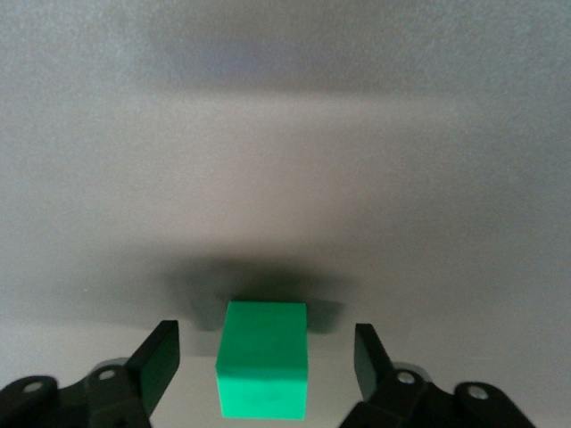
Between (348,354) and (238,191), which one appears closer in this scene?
(238,191)

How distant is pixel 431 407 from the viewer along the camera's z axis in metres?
0.101

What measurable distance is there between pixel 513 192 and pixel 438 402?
0.075m

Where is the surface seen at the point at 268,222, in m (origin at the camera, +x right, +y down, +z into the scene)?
(-0.008, 0.002, 0.131)

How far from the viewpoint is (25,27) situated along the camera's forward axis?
0.328ft

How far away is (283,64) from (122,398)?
0.346 ft

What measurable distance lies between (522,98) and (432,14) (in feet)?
0.126

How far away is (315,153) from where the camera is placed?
116 millimetres

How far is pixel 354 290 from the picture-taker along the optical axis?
0.145 m

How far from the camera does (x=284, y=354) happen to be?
12.9 cm

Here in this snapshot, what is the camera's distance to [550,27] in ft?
0.311

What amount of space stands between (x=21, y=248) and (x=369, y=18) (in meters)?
0.155

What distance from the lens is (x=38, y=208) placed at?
131mm

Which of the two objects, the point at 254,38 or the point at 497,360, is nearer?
the point at 254,38

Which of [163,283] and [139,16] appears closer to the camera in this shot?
[139,16]

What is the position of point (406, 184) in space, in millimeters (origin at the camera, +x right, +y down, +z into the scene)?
(41, -12, 120)

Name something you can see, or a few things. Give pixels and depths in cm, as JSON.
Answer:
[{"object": "green cube", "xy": [264, 371], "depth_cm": 12.3}]

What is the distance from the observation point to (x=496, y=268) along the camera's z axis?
0.449 feet
